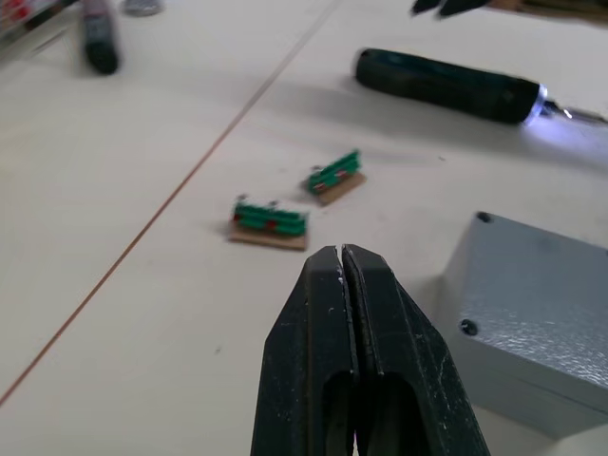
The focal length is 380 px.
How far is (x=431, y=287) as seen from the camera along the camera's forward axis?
0.738 feet

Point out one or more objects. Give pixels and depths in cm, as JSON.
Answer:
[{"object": "lid", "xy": [541, 303], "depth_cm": 15.9}]

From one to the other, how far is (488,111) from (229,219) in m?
0.26

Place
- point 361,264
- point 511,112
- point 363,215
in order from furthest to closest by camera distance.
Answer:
point 511,112 → point 363,215 → point 361,264

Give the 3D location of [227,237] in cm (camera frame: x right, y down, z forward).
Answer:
(-5.1, 0.7, 24.7)

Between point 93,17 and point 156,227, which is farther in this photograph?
point 93,17

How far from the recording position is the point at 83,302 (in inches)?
8.52

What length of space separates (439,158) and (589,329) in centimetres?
18.7

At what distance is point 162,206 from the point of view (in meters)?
0.26

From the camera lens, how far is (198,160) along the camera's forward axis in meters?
0.30

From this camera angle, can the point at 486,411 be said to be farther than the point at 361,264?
Yes

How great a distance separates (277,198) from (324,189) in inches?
1.35

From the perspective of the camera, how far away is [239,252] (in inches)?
9.41

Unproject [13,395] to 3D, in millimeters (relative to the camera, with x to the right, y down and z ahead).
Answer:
(-146, 85, 184)

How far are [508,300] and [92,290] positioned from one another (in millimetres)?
223

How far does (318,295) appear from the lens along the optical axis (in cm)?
7.1

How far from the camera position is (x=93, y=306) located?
0.21 meters

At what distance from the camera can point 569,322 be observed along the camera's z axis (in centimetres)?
15.3
